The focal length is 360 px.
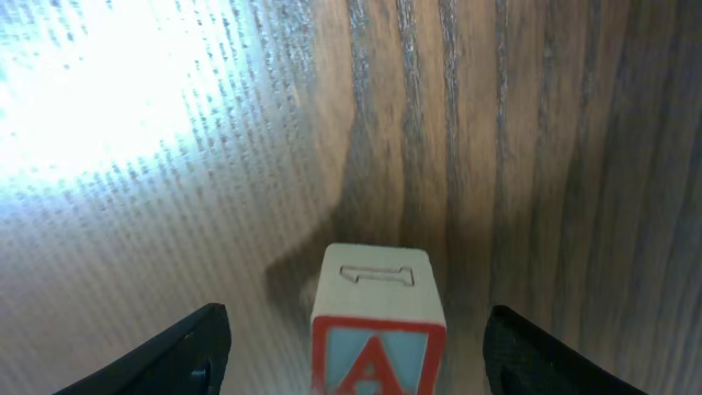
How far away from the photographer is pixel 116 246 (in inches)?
4.25

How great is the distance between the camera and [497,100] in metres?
0.087

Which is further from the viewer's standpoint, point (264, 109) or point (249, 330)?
point (249, 330)

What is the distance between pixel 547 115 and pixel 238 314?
109mm

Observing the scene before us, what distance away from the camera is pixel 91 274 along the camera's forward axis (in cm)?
11.3

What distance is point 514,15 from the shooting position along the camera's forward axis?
0.262ft

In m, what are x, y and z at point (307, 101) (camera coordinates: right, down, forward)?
(-0.012, -0.024, 0.089)

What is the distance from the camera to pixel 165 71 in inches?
3.43

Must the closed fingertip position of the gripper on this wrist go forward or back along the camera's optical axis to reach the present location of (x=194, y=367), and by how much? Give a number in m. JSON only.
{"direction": "back", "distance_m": 0.017}

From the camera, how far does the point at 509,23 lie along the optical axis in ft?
0.264

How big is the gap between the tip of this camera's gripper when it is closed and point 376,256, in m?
0.019

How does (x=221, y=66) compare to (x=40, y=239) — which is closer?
(x=221, y=66)

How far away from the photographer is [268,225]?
10.3cm

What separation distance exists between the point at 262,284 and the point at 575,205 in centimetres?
9.5

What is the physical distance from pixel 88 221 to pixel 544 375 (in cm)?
12.4

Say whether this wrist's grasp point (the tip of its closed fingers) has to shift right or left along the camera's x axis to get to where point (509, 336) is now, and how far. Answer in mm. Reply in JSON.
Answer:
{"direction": "right", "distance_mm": 37}

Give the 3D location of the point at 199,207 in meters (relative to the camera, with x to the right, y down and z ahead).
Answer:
(-0.044, 0.003, 0.102)

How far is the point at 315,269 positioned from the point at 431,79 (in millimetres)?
63

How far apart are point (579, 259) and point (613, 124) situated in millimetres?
40

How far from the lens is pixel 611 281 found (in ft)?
0.354

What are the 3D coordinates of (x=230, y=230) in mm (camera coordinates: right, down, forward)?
(-36, 10, 105)

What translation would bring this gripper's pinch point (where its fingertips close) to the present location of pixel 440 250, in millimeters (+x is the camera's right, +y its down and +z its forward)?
(26, -18, 10)

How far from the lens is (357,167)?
0.095m

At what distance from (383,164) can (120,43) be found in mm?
71
